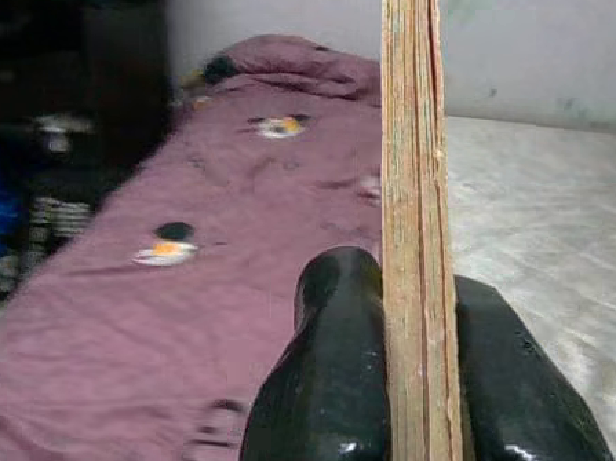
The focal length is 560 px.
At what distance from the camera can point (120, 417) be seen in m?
0.537

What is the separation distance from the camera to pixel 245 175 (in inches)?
38.68

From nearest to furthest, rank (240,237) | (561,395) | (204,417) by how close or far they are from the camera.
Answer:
(561,395), (204,417), (240,237)

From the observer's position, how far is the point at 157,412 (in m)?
0.542

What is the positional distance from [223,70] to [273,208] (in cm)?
59.4

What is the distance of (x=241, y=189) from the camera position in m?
0.943

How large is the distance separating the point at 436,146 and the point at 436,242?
0.058 ft

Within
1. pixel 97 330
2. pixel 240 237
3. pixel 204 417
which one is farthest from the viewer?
pixel 240 237

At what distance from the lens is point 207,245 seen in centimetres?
80.5

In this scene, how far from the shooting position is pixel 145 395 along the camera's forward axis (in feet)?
1.844

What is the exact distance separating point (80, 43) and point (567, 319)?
3.159ft

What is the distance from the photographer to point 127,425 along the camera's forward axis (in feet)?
1.735

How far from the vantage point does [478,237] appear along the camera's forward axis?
2.868 feet

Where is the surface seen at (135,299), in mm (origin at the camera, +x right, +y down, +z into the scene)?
(-206, 84, 696)

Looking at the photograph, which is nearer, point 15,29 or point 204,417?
point 204,417

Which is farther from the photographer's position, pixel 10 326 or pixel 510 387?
pixel 10 326

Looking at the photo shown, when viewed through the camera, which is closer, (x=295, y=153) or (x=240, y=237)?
(x=240, y=237)

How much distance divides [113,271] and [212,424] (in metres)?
0.301

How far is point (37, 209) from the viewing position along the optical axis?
118.3cm

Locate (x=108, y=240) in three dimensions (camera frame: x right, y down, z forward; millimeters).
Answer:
(-280, 15, 824)

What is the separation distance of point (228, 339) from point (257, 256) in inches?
6.88

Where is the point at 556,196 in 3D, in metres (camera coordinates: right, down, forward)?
(0.465, -0.065, 1.015)

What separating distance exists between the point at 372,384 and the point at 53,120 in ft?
4.103
